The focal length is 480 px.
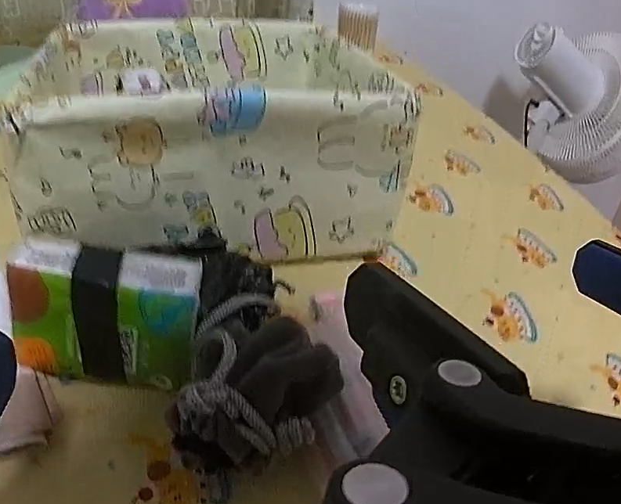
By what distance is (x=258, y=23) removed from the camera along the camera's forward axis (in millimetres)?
315

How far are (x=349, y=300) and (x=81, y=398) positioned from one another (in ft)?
0.43

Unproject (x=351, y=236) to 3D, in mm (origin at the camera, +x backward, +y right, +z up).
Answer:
(-262, 22, 8)

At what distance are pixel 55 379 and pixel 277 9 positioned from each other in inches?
20.49

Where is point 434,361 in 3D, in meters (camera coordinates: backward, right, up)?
(-0.085, 0.023, -0.020)

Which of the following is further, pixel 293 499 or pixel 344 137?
pixel 344 137

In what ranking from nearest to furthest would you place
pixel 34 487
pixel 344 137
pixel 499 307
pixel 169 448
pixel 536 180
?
pixel 34 487
pixel 169 448
pixel 344 137
pixel 499 307
pixel 536 180

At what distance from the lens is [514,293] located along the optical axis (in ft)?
0.91

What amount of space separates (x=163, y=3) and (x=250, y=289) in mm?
458

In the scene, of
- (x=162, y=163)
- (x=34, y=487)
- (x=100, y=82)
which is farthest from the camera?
(x=100, y=82)

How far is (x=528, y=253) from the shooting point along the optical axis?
310 mm

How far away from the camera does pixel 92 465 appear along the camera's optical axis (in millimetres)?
157

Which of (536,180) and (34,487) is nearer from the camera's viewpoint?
(34,487)

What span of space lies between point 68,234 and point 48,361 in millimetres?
65

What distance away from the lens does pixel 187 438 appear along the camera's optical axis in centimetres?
14.7

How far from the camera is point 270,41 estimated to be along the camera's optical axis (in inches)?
12.74

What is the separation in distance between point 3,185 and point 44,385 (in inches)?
7.09

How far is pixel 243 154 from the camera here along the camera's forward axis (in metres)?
0.21

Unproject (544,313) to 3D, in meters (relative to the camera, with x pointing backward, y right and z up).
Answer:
(-0.265, 0.143, -0.039)

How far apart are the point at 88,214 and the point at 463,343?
0.18 meters

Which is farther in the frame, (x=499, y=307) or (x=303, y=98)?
(x=499, y=307)

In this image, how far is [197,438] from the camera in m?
0.15

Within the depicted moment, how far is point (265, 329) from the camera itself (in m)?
0.17
